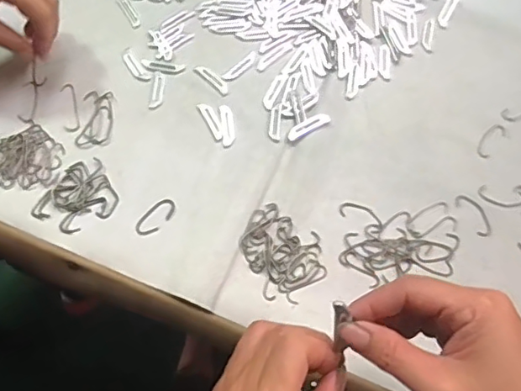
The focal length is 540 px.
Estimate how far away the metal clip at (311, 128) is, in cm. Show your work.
Edge pixels: (286, 139), (329, 115)
True size ≈ 4.4 cm
Size in pixels = √((329 - 286)² + (139 - 115)²) = 49 px
Distance = focal length · true size / size in pixels = 540 · 4.4 / 49 = 48.5 cm
